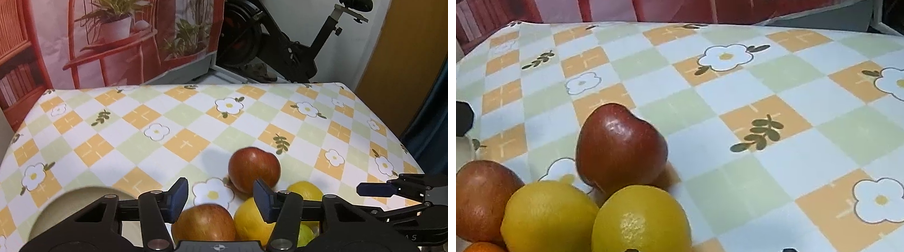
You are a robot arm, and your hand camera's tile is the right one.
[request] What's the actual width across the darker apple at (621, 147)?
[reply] 6.3 cm
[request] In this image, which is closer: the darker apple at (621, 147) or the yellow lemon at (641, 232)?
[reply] the yellow lemon
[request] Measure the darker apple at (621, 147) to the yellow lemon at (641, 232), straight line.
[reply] 6.9 cm
